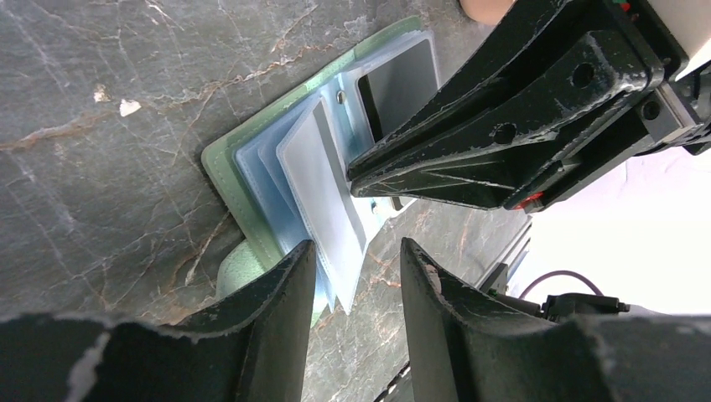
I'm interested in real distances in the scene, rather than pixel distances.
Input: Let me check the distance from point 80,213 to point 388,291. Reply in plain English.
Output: Measured in 3D, the distance from point 80,213 to point 388,291 is 19.3 centimeters.
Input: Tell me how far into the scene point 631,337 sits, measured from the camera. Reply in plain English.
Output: Point 631,337 is at a depth of 3.2 centimeters.
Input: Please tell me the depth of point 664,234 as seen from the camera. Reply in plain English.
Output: Measured from the camera, point 664,234 is 56.9 centimeters away.
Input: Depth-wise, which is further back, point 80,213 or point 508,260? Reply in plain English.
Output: Of the two, point 80,213 and point 508,260, the farther is point 508,260.
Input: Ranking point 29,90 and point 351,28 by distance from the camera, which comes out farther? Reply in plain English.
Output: Between point 29,90 and point 351,28, the object deeper in the scene is point 351,28.
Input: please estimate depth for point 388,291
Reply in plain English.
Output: The depth of point 388,291 is 25.5 centimeters.
